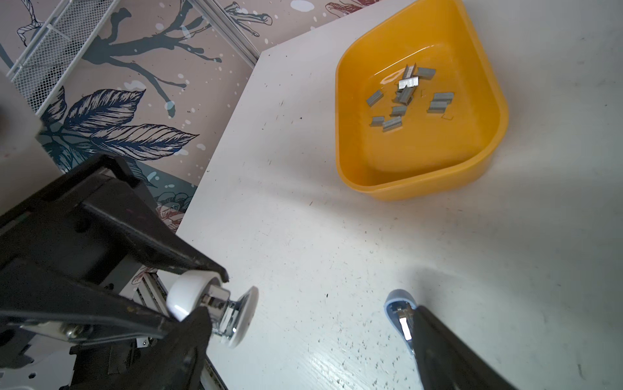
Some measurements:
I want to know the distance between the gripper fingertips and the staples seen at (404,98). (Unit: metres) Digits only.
0.311
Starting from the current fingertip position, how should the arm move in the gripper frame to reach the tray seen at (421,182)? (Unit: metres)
right: 0.107 / up: 0.002 / forward: 0.125
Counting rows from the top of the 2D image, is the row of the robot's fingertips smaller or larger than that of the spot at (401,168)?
larger
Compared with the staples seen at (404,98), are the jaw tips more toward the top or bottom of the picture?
bottom
